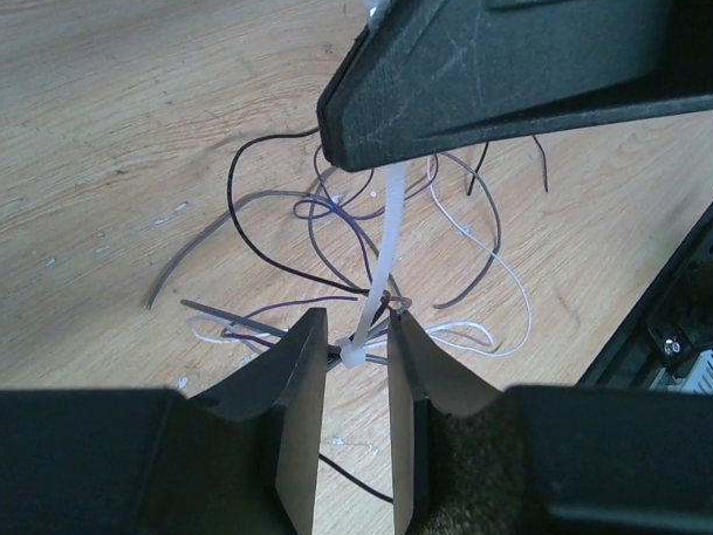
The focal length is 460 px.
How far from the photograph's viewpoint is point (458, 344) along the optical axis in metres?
0.358

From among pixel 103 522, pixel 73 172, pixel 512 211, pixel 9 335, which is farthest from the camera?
pixel 512 211

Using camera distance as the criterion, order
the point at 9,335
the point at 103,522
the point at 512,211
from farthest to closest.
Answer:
the point at 512,211
the point at 9,335
the point at 103,522

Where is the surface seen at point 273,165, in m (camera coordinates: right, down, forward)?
(-0.059, -0.073, 0.327)

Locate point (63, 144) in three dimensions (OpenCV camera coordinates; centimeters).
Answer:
(-17.8, -7.5, 27.5)

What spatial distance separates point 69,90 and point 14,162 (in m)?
0.056

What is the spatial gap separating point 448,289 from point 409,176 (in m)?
0.097

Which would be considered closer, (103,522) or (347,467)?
(103,522)

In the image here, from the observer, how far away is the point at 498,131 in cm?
8.8

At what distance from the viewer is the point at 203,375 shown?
0.918 feet

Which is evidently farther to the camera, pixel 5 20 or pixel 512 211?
pixel 512 211

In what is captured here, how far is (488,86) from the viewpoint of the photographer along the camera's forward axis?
0.279ft

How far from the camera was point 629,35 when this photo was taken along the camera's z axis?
8.9 centimetres

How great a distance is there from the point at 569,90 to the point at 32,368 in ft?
0.928

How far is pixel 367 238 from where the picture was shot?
13.58 inches

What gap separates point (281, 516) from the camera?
7.4 cm

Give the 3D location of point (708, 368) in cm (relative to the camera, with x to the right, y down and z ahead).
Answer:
(36.3, 10.4, 46.7)

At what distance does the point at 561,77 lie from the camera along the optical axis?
8.9 centimetres

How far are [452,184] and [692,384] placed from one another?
0.318 meters

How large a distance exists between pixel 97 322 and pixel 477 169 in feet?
1.029

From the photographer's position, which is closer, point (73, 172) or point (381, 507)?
point (73, 172)

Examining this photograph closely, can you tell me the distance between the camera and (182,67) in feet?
1.033

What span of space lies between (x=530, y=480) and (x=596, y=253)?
464 mm
